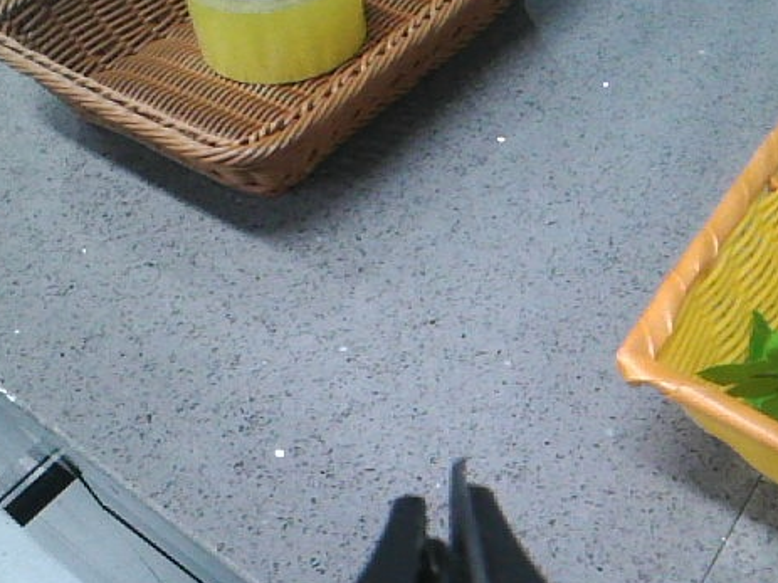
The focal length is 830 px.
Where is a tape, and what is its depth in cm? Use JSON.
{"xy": [276, 12], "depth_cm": 48.9}
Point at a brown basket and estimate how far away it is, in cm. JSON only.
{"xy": [101, 31], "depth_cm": 55.1}
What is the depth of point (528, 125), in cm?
50.7
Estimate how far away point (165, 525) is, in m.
0.358
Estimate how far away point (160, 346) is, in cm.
41.4
